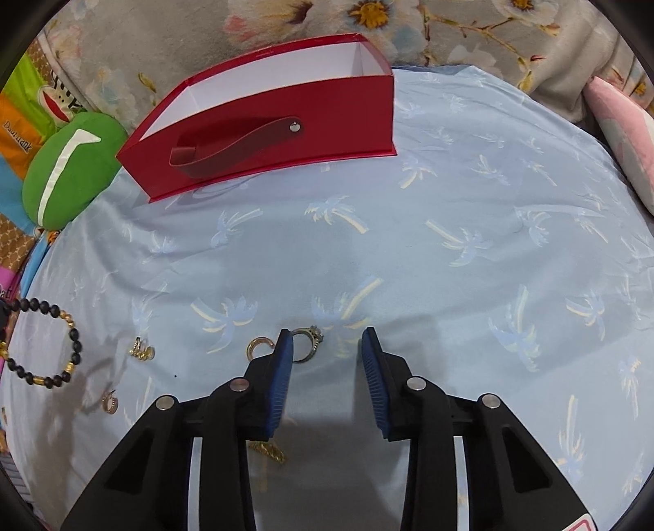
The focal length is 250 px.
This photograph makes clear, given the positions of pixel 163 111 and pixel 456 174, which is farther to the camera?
pixel 163 111

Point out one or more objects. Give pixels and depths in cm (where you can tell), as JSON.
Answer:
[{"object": "gold chain", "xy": [270, 449]}, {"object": "gold ring", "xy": [258, 347]}, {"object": "pale blue palm-print sheet", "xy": [450, 204], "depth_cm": 18.6}, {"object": "silver ring", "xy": [309, 343]}, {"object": "small hoop", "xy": [109, 402]}]

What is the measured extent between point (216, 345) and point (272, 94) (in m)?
0.20

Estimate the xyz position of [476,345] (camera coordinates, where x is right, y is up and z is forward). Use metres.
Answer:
(0.081, -0.039, 0.118)

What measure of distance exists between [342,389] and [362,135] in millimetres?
224

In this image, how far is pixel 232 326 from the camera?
0.485ft

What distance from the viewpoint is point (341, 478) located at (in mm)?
90

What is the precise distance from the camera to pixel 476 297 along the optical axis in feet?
0.44

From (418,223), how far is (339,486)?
17.4cm

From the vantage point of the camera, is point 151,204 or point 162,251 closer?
point 162,251

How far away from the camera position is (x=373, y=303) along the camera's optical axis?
0.473ft

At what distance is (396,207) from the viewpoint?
19.1 centimetres

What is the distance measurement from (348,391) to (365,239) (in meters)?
0.10

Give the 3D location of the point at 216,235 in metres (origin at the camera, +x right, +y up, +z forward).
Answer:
(-0.098, 0.034, 0.203)

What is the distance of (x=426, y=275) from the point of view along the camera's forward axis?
0.493 feet

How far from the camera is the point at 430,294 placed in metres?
0.14

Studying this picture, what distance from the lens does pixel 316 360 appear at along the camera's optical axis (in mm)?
128

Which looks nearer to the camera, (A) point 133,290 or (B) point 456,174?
(A) point 133,290
